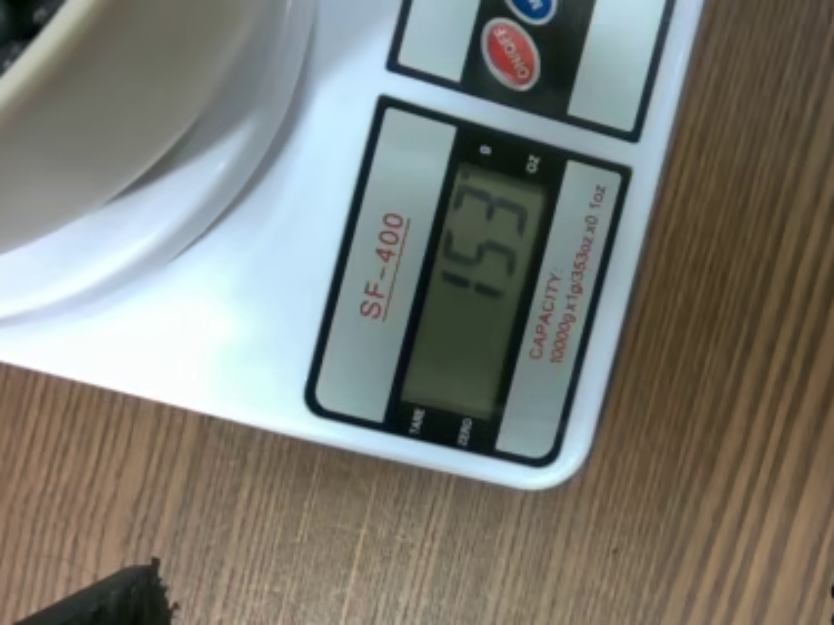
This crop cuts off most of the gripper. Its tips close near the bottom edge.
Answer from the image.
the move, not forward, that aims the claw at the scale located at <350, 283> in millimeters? You'd go 35 mm to the left and 19 mm up.
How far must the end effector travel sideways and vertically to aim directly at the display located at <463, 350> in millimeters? It needs 12 mm to the left and 5 mm up.
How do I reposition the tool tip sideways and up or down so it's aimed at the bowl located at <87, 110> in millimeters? 48 mm to the left and 62 mm up, then it's aligned.
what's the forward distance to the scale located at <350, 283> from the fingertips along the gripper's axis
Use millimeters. The scale located at <350, 283> is 71 mm ahead.
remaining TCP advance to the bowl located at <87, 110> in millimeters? Roughly 13 mm.
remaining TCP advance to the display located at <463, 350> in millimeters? I'd say 68 mm.
